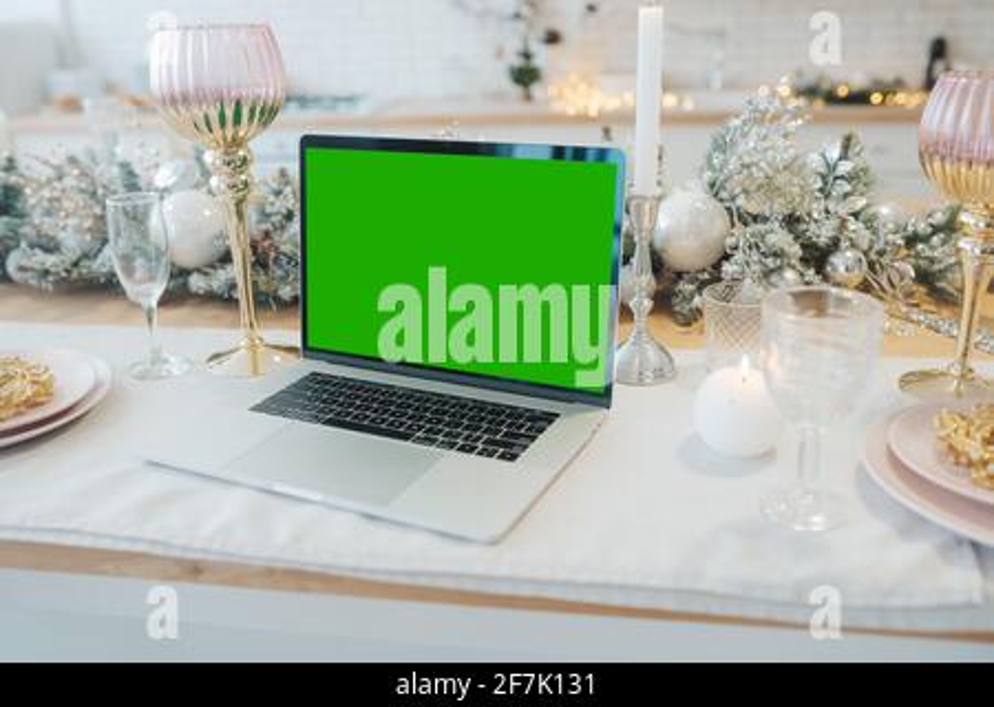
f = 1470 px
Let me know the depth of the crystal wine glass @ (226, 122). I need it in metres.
1.33
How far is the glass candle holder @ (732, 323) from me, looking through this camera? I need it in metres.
1.29
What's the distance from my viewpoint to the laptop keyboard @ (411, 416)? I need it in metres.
1.23
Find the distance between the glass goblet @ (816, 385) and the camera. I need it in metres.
1.06
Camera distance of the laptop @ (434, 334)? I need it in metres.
1.29
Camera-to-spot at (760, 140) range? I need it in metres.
1.43
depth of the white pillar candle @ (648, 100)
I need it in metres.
1.28
